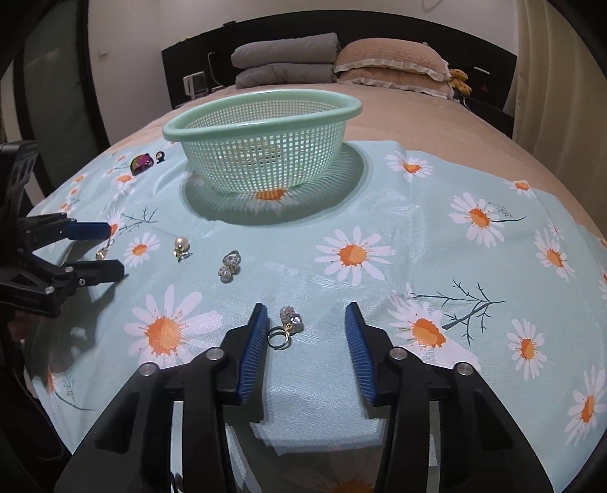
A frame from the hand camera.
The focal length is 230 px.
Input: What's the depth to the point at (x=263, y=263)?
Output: roughly 0.15 meters
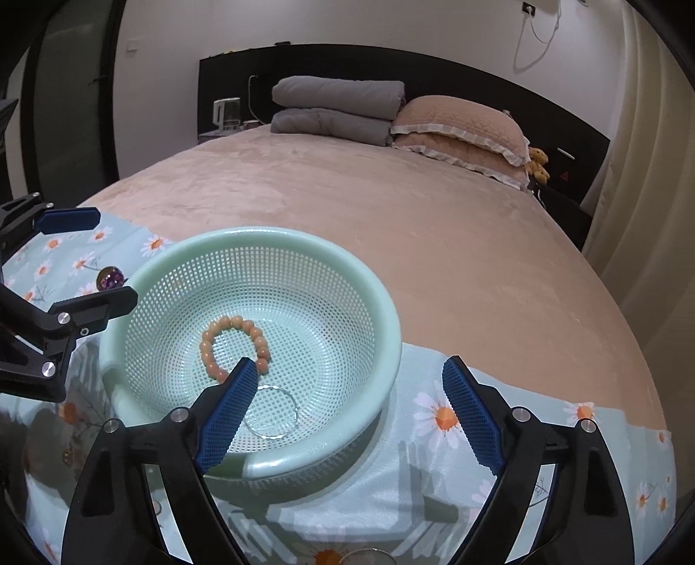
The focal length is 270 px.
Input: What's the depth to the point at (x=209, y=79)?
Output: roughly 1.41 meters
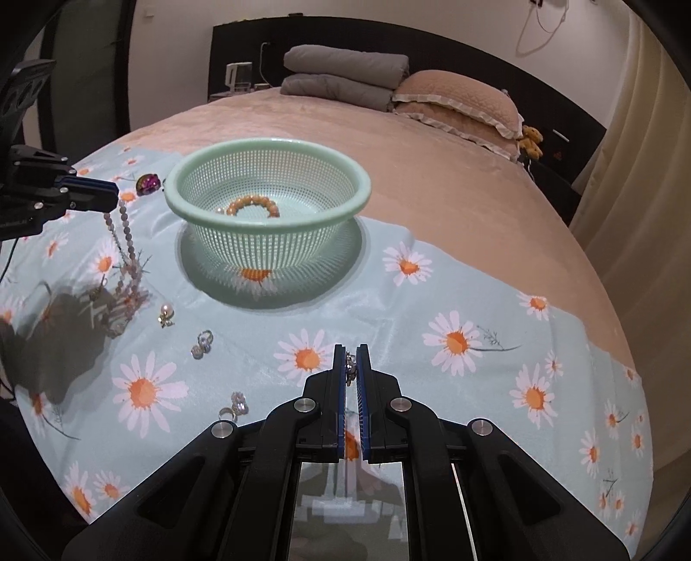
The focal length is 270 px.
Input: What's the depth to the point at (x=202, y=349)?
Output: roughly 0.18 meters
